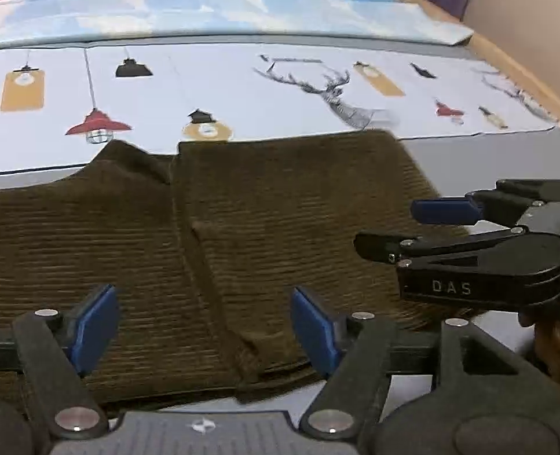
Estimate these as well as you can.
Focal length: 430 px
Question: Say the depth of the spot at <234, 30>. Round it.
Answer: Maybe 0.76 meters.

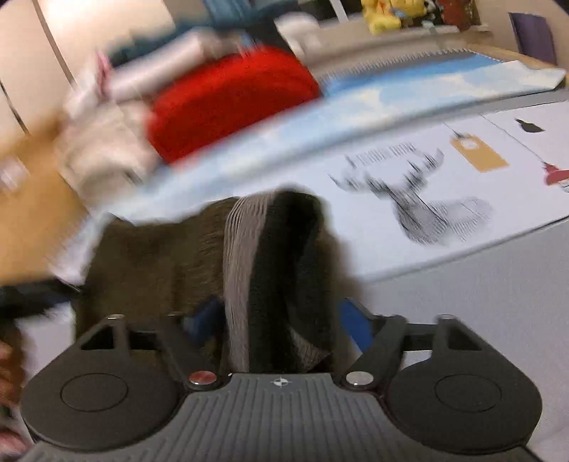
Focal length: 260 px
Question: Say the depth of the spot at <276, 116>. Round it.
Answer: Maybe 0.74 meters.

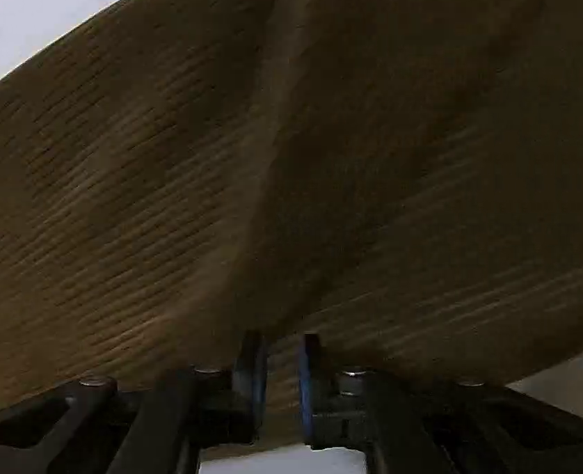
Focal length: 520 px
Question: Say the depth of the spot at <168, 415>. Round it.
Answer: Maybe 0.08 meters.

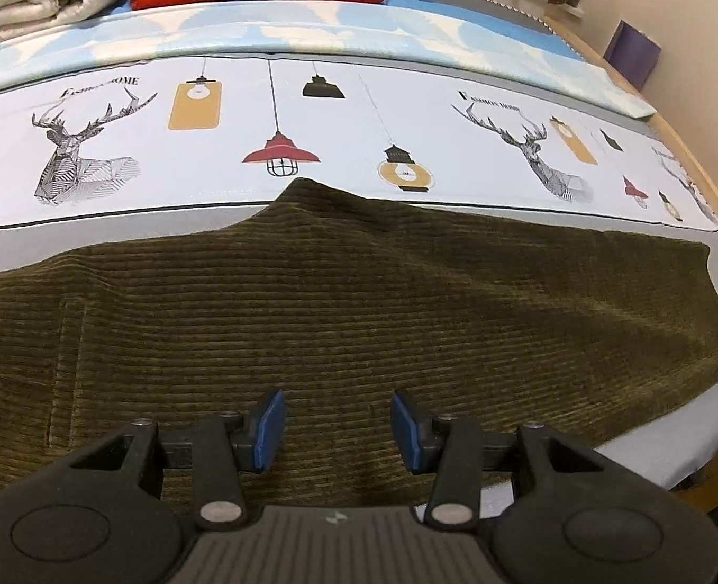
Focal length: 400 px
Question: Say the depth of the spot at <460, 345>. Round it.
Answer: Maybe 0.28 meters.

